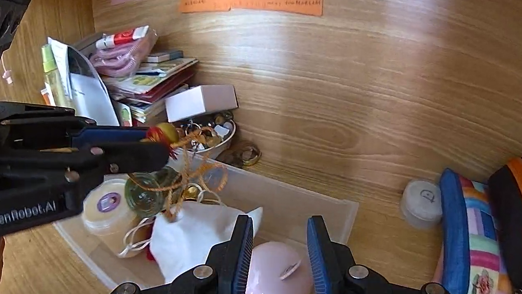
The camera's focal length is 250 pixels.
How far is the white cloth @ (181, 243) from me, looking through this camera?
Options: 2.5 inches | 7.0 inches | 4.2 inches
7.0 inches
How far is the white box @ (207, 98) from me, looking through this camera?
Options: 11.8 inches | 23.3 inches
11.8 inches
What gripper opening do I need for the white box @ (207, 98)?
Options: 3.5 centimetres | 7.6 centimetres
3.5 centimetres
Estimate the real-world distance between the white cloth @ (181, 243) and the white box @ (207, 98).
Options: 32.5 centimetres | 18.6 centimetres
18.6 centimetres
